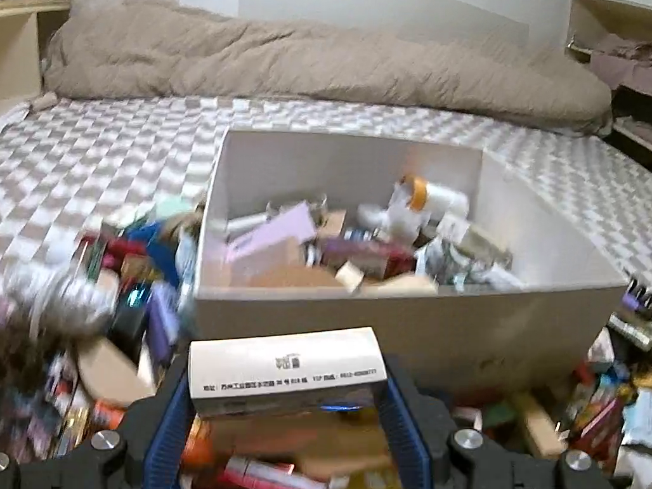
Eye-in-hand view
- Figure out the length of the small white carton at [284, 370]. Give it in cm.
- 5.4 cm.
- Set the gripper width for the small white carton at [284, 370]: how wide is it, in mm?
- 21 mm.
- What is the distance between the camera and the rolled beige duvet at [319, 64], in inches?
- 38.5 in.
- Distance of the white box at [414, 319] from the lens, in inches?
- 7.7 in.
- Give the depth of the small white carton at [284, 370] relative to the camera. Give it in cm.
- 10.4 cm.
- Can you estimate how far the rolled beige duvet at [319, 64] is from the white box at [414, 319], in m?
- 0.978 m.
